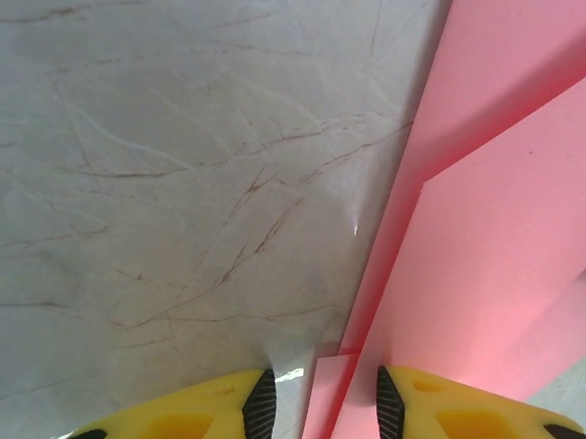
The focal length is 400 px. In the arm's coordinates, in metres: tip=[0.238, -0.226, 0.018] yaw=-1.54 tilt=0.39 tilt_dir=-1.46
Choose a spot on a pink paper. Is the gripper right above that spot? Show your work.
Pink paper: pixel (512, 223)
Going straight down, the gripper lands at: (316, 374)
Offset right in the picture ≈ 0.052 m
Offset up in the picture ≈ 0.031 m
Picture right, in the arm's axes = (cos(yaw), sin(yaw)) = (cos(-1.54), sin(-1.54)) = (0.031, -1.000)
Picture up, in the arm's axes = (-sin(yaw), cos(yaw)) = (1.000, 0.031)
Move = offset right × picture right + offset up × picture up = 0.052 × (0.031, -1.000) + 0.031 × (1.000, 0.031) = (0.033, -0.051) m
New position = tip + move = (0.238, -0.226) + (0.033, -0.051) = (0.271, -0.277) m
Length of the move = √(0.033² + (-0.051)²) = 0.061 m
Lined up (within 0.02 m)? 0.061 ≥ 0.02, so no
